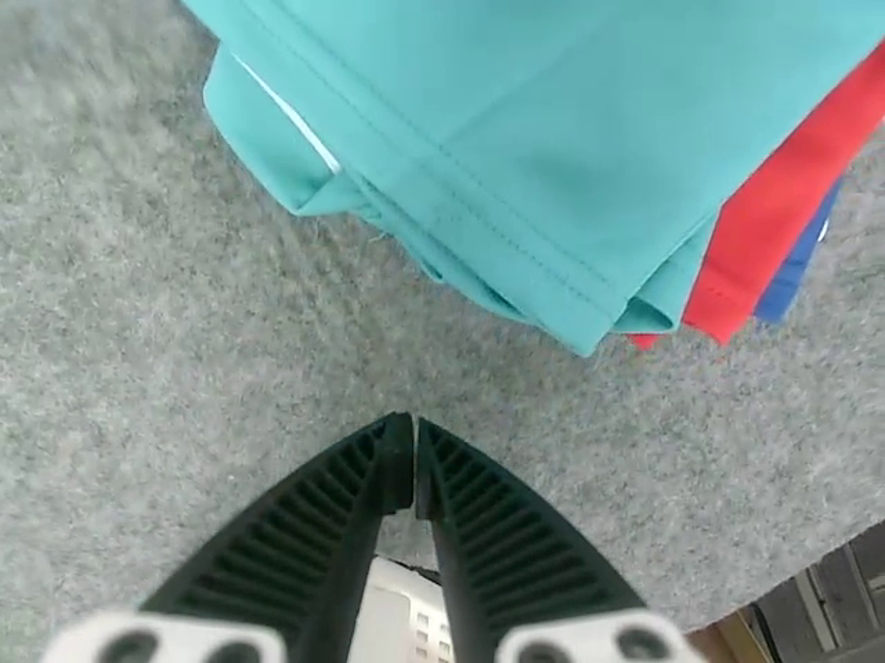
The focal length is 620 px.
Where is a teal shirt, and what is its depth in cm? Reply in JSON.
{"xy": [581, 125], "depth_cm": 14.7}
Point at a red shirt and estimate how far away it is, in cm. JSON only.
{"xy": [762, 249], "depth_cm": 17.1}
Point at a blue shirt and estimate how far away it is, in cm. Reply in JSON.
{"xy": [790, 283], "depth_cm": 19.2}
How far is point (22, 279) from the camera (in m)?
0.228
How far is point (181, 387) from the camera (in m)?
0.241
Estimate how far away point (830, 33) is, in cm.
14.2
